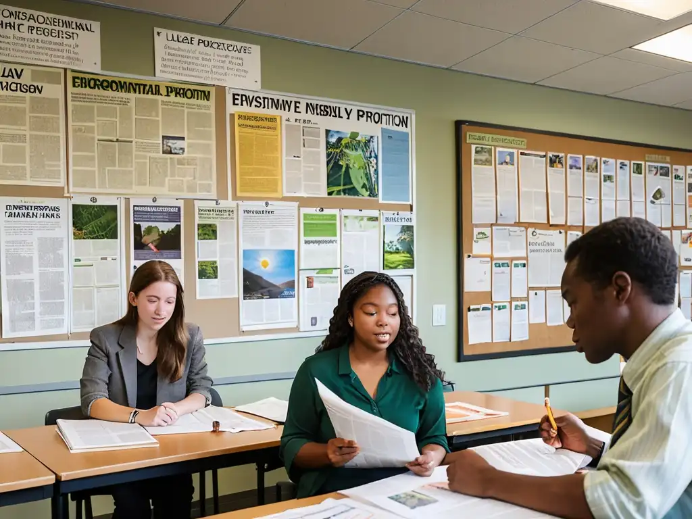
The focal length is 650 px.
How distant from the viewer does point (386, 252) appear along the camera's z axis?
12.9ft

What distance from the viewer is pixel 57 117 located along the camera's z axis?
301cm

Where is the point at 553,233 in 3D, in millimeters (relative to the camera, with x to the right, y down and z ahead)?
(1464, -183, 4586)

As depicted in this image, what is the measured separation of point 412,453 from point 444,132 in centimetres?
285

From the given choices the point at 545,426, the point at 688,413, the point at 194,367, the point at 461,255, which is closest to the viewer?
the point at 688,413

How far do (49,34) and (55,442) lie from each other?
73.4 inches

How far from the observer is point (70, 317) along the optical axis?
303cm

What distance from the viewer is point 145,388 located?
264 cm

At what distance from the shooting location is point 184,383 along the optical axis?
270cm

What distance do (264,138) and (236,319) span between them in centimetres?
99

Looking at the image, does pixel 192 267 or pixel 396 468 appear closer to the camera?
pixel 396 468

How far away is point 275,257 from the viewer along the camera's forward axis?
356cm

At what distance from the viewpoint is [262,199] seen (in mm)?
3523

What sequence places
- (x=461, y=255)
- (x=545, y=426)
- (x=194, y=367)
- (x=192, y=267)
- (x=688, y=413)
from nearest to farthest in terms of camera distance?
(x=688, y=413)
(x=545, y=426)
(x=194, y=367)
(x=192, y=267)
(x=461, y=255)

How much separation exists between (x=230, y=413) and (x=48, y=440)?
2.18 feet

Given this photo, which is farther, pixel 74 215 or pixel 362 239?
pixel 362 239

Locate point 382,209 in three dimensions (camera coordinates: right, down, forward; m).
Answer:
(0.22, -0.30, 3.90)

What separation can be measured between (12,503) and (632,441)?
61.4 inches

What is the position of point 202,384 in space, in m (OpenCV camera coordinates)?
(-0.60, 0.52, 2.71)

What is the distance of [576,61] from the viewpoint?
4.05 meters

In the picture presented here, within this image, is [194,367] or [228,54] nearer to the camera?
[194,367]

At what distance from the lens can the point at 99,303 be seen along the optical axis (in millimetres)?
3105

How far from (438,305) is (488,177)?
3.04 feet
